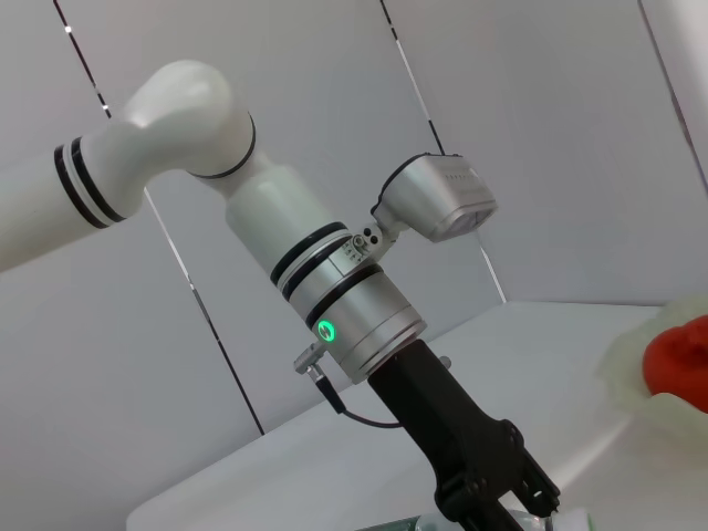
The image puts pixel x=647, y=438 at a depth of 497 millimeters.
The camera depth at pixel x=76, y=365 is 833 millimeters.
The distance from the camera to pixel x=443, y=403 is 381 millimeters.
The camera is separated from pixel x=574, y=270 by 830 millimeters.
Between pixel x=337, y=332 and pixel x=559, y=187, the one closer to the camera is pixel x=337, y=332.
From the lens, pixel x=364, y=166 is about 925 millimeters away.
